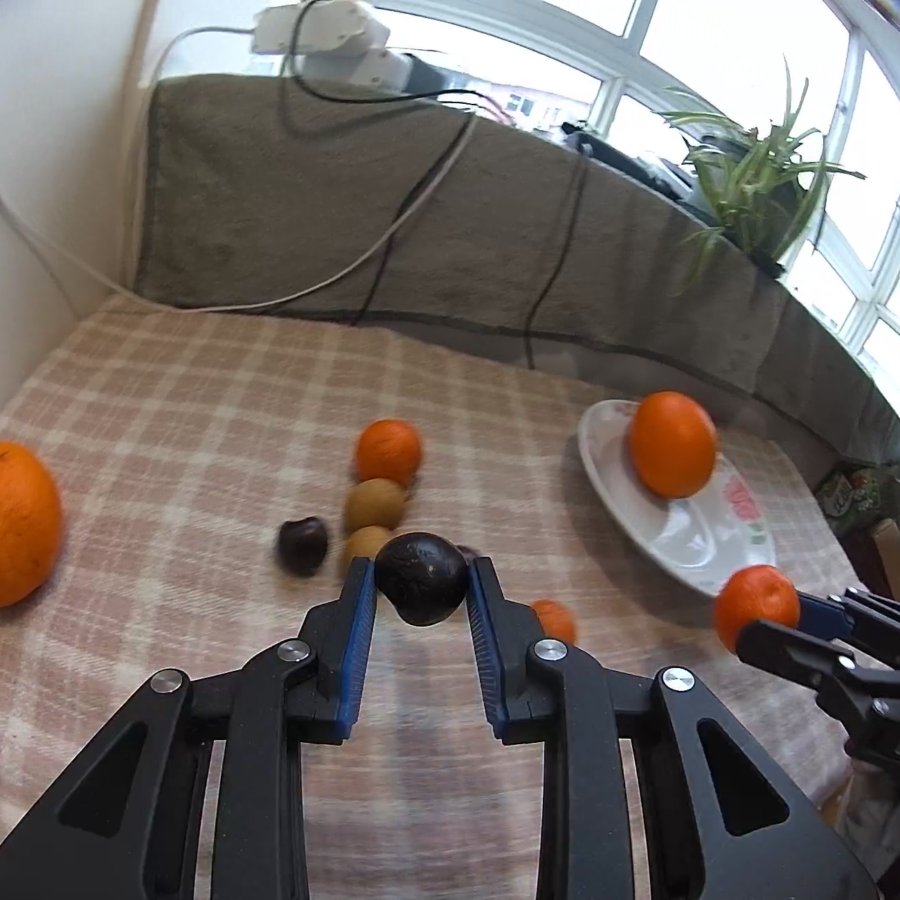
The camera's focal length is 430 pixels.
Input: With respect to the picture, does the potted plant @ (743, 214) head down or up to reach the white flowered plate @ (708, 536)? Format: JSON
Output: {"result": "down"}
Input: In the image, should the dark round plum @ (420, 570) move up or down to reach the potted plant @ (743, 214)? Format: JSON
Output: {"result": "up"}
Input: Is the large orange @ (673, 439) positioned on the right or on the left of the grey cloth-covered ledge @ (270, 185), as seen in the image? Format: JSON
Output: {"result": "right"}
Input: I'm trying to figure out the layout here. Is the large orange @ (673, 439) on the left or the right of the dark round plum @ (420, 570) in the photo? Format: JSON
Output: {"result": "right"}
